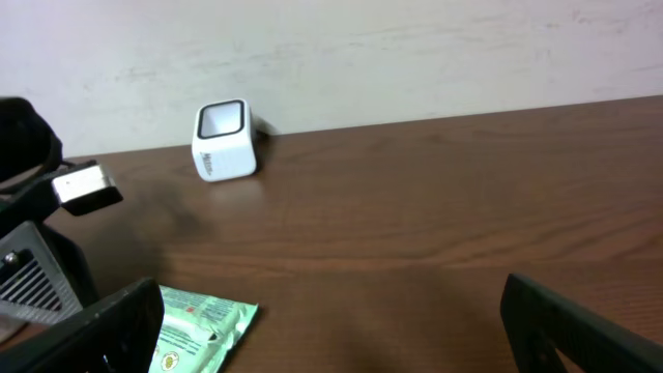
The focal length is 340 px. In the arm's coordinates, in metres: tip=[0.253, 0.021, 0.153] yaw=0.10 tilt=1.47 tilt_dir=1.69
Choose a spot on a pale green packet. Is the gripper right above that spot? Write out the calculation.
Pale green packet: pixel (205, 319)
Where the gripper would land: below the picture
Error right in the picture ≈ -0.119 m
Error up in the picture ≈ 0.105 m
Picture right, in the arm's axes = (cos(yaw), sin(yaw)) = (cos(0.10), sin(0.10)) = (0.995, 0.100)
Picture up, in the arm's axes = (-sin(yaw), cos(yaw)) = (-0.100, 0.995)
Move = error right · picture right + error up · picture up = -0.119 · (0.995, 0.100) + 0.105 · (-0.100, 0.995) = (-0.129, 0.093) m
New position = tip + move = (0.253, 0.021) + (-0.129, 0.093) = (0.124, 0.114) m
Distance to move = √((-0.129)² + 0.093²) = 0.159 m
Lined up (within 0.02 m)? 0.159 ≥ 0.02, so no
